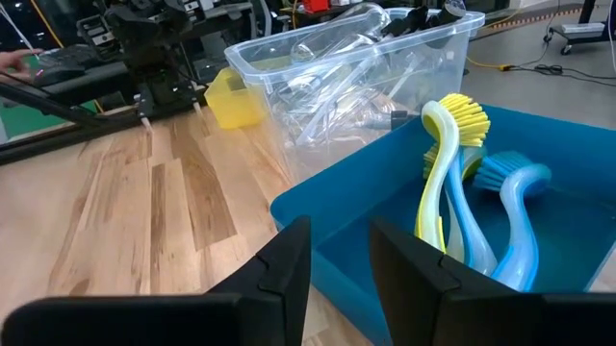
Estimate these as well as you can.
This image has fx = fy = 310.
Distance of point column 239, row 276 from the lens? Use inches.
approximately 2.5 in
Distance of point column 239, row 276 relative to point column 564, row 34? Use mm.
approximately 3808 mm
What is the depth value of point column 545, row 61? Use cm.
approximately 276.8 cm
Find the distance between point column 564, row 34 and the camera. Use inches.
approximately 110.9 in
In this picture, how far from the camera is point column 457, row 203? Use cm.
approximately 24.5 cm
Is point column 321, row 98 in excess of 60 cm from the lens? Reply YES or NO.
NO
